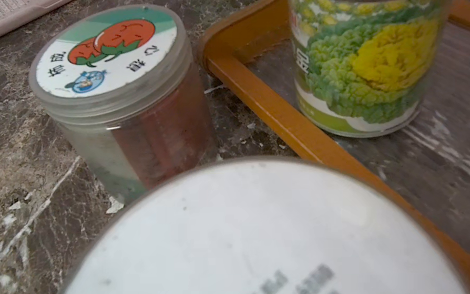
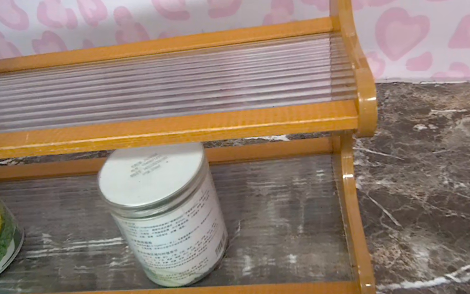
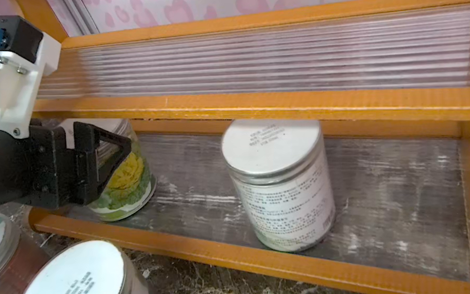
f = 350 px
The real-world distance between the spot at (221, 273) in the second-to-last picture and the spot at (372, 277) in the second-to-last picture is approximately 139 mm.
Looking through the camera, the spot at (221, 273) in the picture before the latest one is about 338 mm away.
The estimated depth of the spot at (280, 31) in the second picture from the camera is 324 mm.
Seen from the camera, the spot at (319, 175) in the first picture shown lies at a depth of 101 mm.
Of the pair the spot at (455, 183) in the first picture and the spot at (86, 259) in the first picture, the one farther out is the spot at (455, 183) in the first picture.
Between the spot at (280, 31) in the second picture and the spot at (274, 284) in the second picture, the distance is 210 mm.
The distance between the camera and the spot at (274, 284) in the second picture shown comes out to 301 mm.
